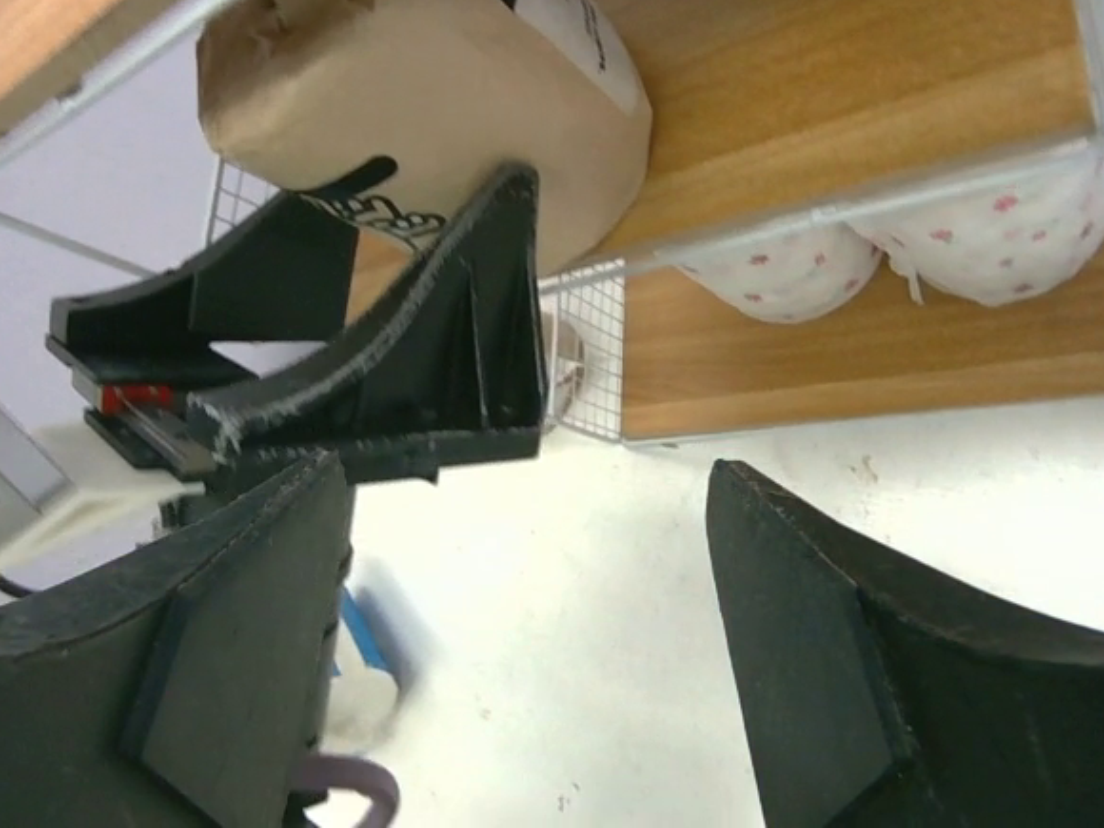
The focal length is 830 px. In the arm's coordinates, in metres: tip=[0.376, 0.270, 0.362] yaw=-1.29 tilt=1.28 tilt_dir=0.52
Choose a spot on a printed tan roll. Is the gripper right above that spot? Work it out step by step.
Printed tan roll: at (419, 61)
Where the gripper would land: (974, 580)
Error right in the image ≈ -0.038 m
Error up in the image ≈ 0.111 m
Image right, in the arm's axes = (cos(yaw), sin(yaw)) = (cos(-1.29), sin(-1.29)) = (0.277, -0.961)
Image up, in the arm's axes = (-sin(yaw), cos(yaw)) = (0.961, 0.277)
Move = error right × image right + error up × image up = -0.038 × (0.277, -0.961) + 0.111 × (0.961, 0.277) = (0.096, 0.067) m
Goal = tip + move = (0.376, 0.270) + (0.096, 0.067) = (0.472, 0.337) m
Distance to move = √(0.096² + 0.067²) = 0.117 m
Lined up (within 0.02 m)? 0.117 ≥ 0.02, so no
